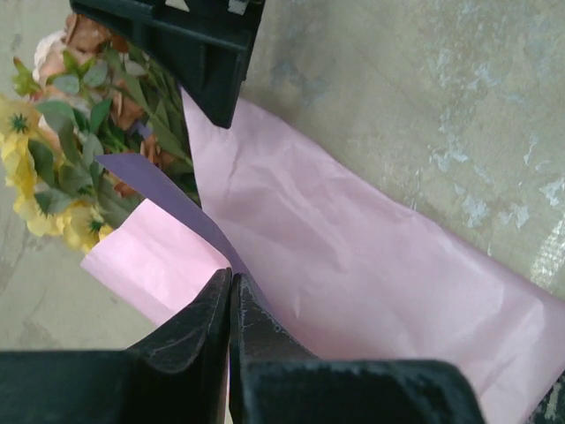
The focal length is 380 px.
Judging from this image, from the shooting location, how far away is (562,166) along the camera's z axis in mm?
296

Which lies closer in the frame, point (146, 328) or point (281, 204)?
point (281, 204)

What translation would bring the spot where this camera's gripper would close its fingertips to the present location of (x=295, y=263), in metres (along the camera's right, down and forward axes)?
(0.030, 0.019, 0.181)

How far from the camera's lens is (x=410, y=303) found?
0.306 meters

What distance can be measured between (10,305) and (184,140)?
1.094ft

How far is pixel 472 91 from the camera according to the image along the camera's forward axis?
0.311 metres

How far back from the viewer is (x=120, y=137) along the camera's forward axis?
378mm

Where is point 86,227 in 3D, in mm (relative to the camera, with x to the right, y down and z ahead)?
(-196, 15, 367)

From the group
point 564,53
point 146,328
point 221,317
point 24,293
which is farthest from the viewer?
point 24,293

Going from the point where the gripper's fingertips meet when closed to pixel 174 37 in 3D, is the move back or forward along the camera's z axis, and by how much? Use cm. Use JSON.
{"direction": "forward", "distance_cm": 7.5}

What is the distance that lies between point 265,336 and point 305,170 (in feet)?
0.836

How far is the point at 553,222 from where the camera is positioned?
298 mm

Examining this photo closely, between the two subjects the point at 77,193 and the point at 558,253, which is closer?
the point at 558,253

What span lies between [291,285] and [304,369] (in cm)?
29.8

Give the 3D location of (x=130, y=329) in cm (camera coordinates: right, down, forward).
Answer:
(-16.6, 12.7, 40.0)

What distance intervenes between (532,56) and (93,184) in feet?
1.239

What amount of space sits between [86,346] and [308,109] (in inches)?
14.04

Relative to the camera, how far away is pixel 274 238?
1.092ft

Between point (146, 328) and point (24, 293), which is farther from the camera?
point (24, 293)

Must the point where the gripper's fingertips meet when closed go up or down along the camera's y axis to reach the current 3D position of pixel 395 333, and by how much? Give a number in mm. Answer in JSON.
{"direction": "down", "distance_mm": 70}

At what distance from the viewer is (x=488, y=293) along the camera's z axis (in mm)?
306

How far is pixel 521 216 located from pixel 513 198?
1.5 cm

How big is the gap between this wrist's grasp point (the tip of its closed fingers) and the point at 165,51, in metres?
0.159

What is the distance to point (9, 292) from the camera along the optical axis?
0.451 meters

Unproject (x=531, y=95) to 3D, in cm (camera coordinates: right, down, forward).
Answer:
(18.7, -8.8, 30.1)

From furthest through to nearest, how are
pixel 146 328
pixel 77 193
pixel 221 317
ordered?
pixel 146 328 > pixel 77 193 > pixel 221 317

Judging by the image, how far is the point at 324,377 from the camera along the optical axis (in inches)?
1.27
